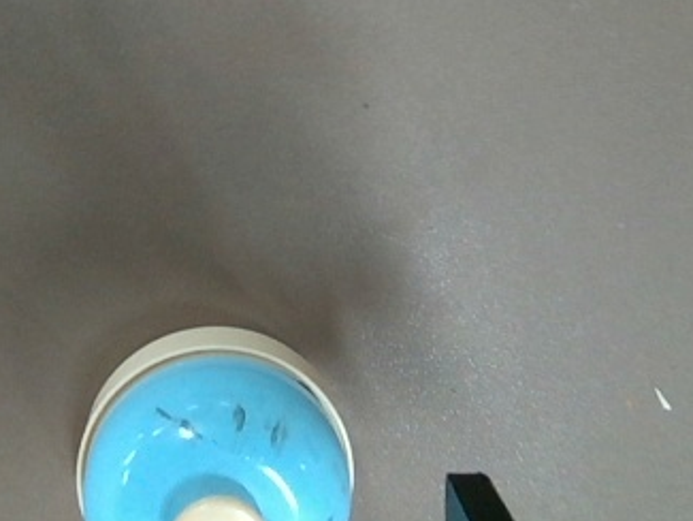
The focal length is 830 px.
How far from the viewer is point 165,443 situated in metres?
0.166

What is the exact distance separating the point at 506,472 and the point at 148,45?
134 millimetres

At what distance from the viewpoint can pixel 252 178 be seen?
0.626 ft

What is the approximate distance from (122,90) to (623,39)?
0.118 m

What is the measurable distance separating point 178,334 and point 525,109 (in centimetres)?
9.7

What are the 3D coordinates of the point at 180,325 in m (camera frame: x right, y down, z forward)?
(-0.040, 0.015, 0.195)

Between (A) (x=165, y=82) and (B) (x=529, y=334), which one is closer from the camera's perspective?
(A) (x=165, y=82)

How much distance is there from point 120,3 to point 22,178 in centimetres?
4.6

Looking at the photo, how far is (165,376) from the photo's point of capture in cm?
17.6

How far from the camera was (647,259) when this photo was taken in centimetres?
20.8

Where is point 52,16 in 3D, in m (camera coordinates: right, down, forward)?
(-0.067, -0.055, 0.178)

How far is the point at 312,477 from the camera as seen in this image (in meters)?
0.172

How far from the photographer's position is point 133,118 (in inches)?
7.26

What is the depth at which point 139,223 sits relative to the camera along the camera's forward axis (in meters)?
0.189

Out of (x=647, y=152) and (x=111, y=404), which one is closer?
(x=111, y=404)

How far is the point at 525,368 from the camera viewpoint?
208 millimetres

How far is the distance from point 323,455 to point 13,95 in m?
0.105

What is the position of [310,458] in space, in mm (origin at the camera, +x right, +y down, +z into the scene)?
(-8, 40, 173)

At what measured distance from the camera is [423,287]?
0.660 ft

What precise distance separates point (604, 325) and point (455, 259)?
0.040 metres
